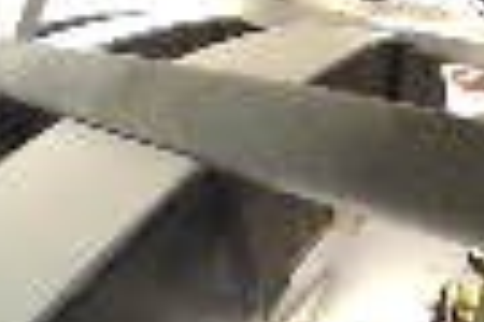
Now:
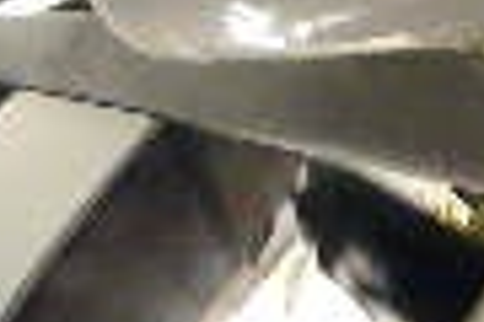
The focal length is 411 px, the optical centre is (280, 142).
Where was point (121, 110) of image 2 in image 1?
[167, 151]
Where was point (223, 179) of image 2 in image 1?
[252, 223]
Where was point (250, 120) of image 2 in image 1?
[287, 172]
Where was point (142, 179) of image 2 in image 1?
[180, 215]
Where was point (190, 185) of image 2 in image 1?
[222, 226]
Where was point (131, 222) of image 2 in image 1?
[163, 255]
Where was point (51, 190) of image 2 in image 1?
[91, 214]
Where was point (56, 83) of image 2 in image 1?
[103, 117]
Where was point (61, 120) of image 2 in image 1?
[106, 152]
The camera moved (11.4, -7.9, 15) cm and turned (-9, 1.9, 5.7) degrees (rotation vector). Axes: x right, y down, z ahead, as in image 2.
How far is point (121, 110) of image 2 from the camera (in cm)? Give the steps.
In image 1: (167, 151)
Lens distortion: too large to triangulate
Depth ≈ 227.3 cm
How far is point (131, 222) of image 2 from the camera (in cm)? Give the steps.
In image 1: (163, 255)
Lens distortion: too large to triangulate
Depth ≈ 205.9 cm
